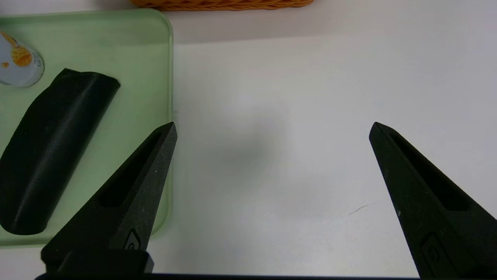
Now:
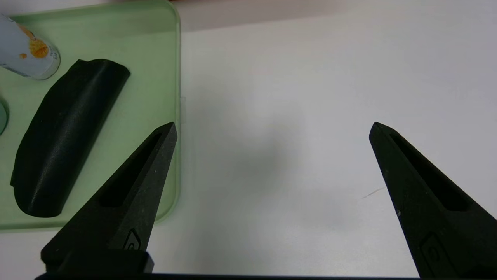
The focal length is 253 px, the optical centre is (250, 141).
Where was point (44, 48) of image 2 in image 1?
[27, 56]
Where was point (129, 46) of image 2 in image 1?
[118, 57]
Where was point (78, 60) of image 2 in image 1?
[65, 68]
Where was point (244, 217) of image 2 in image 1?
[235, 232]
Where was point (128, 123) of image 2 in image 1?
[117, 136]
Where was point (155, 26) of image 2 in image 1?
[146, 37]
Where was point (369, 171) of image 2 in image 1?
[353, 189]
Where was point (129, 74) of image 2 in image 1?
[119, 85]
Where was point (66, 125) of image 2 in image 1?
[54, 139]
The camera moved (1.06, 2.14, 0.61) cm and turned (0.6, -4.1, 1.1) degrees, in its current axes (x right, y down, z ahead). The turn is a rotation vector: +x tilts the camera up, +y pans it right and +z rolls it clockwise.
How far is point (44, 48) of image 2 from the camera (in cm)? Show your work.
In image 1: (27, 56)
Lens distortion: small
Without the rotation = (27, 56) rotated by (-0.6, 4.1, -1.1) degrees = (57, 68)
Disparity in y = 68 − 48 = 20 px
Pixels from centre = 68 − 141 = -73 px
Depth = (focal length × move down − pixels from centre × move ahead) / disparity = (253 × 2.14 − (-73) × 0.61) / 20 = (541.42 − (-44.53)) / 20 = 585.95 / 20 = 29.3 cm
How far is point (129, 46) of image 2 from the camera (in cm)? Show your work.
In image 1: (118, 57)
Lens distortion: small
Without the rotation = (118, 57) rotated by (-0.6, 4.1, -1.1) degrees = (139, 65)
Disparity in y = 65 − 46 = 19 px
Pixels from centre = 65 − 141 = -76 px
Depth = (focal length × move down − pixels from centre × move ahead) / disparity = (253 × 2.14 − (-76) × 0.61) / 19 = (541.42 − (-46.36)) / 19 = 587.78 / 19 = 30.9 cm
